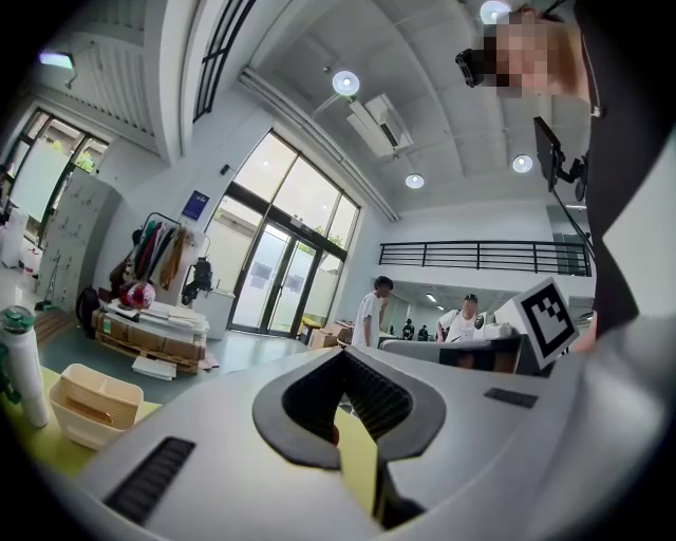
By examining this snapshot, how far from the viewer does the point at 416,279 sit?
4.452m

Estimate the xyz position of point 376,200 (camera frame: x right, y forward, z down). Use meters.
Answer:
(1.207, 4.973, -2.299)

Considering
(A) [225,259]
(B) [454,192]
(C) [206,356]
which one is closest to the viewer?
(C) [206,356]

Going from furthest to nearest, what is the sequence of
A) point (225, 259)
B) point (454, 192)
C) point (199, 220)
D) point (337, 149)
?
point (454, 192), point (337, 149), point (225, 259), point (199, 220)

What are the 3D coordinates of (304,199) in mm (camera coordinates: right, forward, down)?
(-896, 3803, -1786)

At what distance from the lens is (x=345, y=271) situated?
461.6 cm

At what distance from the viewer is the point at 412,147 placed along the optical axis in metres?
3.787

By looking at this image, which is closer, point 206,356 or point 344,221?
point 206,356

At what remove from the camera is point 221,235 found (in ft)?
8.383

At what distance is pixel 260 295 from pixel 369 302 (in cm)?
249.1

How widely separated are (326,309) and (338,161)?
4.110 m

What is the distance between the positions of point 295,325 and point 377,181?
520.0 centimetres

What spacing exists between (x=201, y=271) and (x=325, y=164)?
151.00 inches

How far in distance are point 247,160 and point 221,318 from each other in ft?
10.351

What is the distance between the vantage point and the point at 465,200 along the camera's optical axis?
13.510ft

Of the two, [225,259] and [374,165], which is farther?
[374,165]

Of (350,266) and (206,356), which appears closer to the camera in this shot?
(206,356)

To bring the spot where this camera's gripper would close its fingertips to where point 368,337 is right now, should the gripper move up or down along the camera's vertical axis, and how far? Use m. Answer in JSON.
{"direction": "down", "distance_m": 0.665}

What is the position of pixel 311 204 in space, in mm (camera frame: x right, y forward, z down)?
(-757, 3958, -1701)

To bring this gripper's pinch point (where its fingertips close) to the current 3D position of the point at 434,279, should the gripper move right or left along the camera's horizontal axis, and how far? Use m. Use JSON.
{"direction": "right", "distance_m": 2.673}

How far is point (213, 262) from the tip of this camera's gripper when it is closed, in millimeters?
3311

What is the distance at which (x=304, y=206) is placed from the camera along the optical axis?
3.823 meters

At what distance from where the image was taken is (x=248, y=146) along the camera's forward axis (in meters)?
2.441

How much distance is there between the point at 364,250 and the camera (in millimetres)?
5041

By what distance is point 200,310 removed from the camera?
1921mm

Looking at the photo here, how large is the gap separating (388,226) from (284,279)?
168.11 inches

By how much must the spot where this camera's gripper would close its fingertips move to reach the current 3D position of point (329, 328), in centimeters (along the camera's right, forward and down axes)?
(-27.3, 357.9, 135.6)
